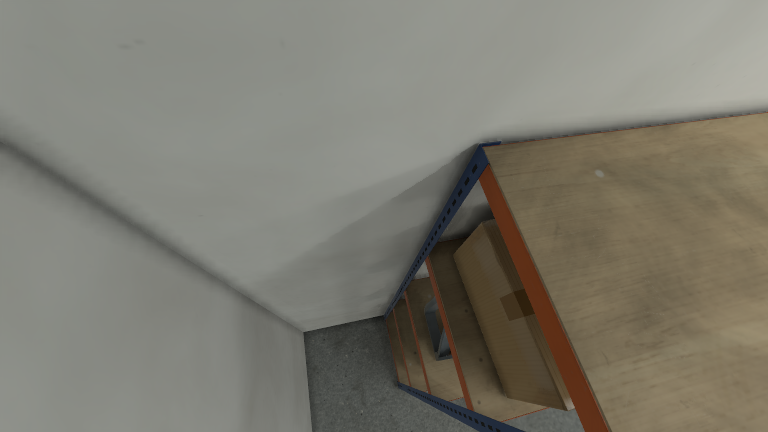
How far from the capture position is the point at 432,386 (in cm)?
105.4

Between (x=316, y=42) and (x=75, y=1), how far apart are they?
16.9cm

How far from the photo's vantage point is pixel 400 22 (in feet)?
0.887

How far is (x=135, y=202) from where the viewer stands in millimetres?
417

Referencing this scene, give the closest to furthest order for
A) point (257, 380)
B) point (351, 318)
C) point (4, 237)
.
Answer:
point (4, 237) → point (257, 380) → point (351, 318)

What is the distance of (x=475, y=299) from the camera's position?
742mm

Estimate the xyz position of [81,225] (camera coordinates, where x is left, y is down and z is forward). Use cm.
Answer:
(38.0, 1.2, 36.9)

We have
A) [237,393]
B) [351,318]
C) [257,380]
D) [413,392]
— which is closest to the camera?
[237,393]

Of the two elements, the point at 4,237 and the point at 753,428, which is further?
the point at 753,428

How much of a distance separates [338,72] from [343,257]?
1.891 ft

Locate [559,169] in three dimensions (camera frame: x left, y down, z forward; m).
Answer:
(-0.272, -0.072, 0.455)

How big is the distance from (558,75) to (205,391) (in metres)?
0.830

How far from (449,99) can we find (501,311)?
469mm

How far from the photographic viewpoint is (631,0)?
11.84 inches

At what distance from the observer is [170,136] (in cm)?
32.9

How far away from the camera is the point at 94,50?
0.781 ft

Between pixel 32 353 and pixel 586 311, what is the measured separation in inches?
23.51

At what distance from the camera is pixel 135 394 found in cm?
41.5

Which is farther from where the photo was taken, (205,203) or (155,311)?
(155,311)

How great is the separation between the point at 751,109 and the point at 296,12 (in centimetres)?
83.3

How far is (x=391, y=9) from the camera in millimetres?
259

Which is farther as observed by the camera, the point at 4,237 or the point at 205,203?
the point at 205,203

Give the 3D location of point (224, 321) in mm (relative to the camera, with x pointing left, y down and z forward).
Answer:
(406, 269, 749)
